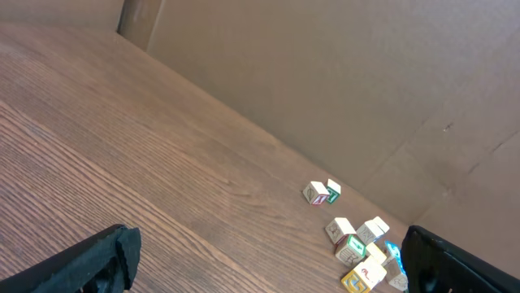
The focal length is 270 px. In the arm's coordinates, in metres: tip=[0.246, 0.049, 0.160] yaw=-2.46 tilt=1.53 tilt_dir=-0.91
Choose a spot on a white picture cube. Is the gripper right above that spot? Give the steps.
White picture cube: pixel (340, 229)
Going straight down, the gripper lands: below the picture
Error right in the picture: about 0.225 m
Error up in the picture: about 0.232 m
Picture right, in the arm's axes = (cos(yaw), sin(yaw)) = (cos(-2.46), sin(-2.46)) = (-0.777, -0.630)
Picture up, in the arm's axes = (-sin(yaw), cos(yaw)) = (0.630, -0.777)
Move = error right * picture right + error up * picture up = 0.225 * (-0.777, -0.630) + 0.232 * (0.630, -0.777) = (-0.029, -0.322) m
Target = tip + move = (0.246, 0.049) + (-0.029, -0.322) = (0.217, -0.273) m
Length of the move = sqrt((-0.029)^2 + (-0.322)^2) = 0.323 m
Lined up (within 0.02 m)? 0.323 >= 0.02, so no
